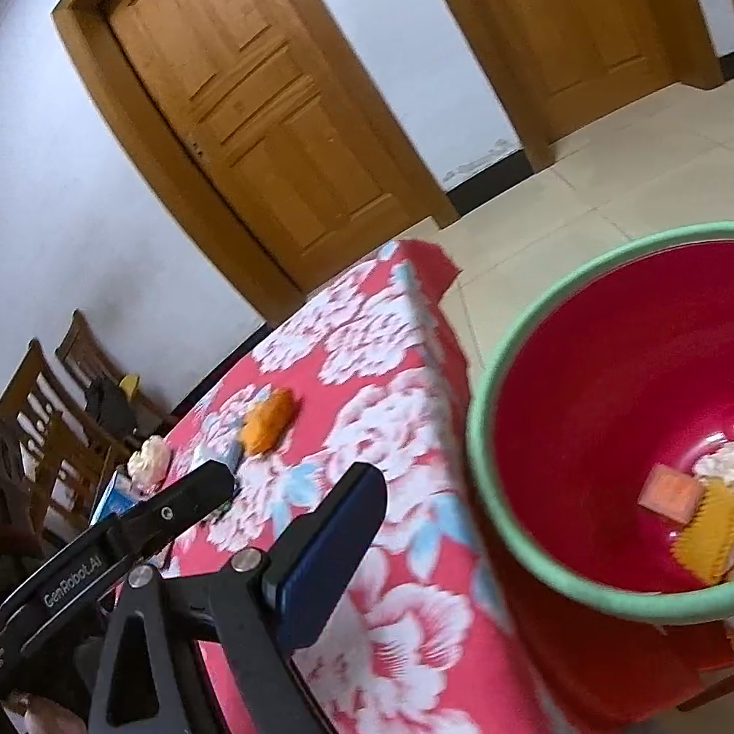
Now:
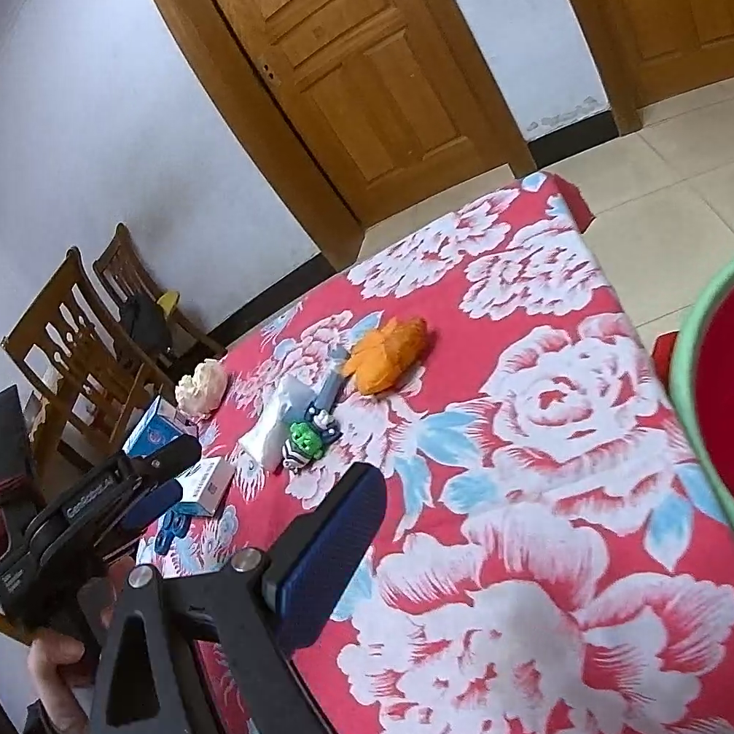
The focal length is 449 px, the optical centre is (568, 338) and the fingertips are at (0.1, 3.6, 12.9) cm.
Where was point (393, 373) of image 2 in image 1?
[269, 436]
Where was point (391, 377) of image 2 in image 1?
[269, 440]
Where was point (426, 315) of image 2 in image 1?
[296, 385]
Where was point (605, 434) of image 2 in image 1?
[392, 472]
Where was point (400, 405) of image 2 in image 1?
[276, 461]
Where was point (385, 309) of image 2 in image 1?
[274, 381]
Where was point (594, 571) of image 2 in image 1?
[377, 582]
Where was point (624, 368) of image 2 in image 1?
[412, 416]
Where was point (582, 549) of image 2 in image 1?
[371, 565]
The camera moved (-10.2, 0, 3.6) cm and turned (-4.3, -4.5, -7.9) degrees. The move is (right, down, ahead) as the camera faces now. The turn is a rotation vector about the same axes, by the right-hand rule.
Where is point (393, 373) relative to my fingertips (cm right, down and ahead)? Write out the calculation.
Same point in image 1: (269, 436)
Lens distortion: too large to triangulate
Estimated depth ≈ 26.4 cm
Right of the camera ≈ -10.9 cm
Down from the camera ≈ 2.2 cm
From the fingertips = (right, down, depth) − fingertips = (-10.9, 2.2, 26.4) − (0.1, 3.6, 12.9) = (-11.0, -1.4, 13.5) cm
Between the fingers? no
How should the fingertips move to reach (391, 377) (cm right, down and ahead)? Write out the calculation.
Same point in image 1: (269, 440)
Lens distortion: too large to triangulate
Estimated depth ≈ 26.5 cm
Right of the camera ≈ -11.1 cm
Down from the camera ≈ 2.5 cm
From the fingertips = (right, down, depth) − fingertips = (-11.1, 2.5, 26.5) − (0.1, 3.6, 12.9) = (-11.2, -1.1, 13.6) cm
Between the fingers? no
